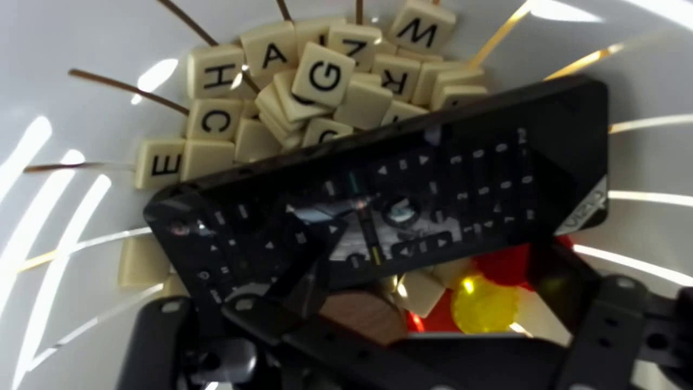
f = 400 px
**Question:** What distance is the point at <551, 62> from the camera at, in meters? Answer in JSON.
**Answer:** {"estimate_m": 0.140}

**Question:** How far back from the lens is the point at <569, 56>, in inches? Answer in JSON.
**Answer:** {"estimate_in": 5.3}

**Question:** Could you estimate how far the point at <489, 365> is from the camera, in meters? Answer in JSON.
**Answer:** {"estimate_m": 0.086}

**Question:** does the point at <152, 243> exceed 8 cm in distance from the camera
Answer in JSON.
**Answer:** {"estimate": true}

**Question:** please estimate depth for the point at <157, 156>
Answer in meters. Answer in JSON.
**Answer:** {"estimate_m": 0.140}

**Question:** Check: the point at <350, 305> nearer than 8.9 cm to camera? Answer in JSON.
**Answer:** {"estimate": false}

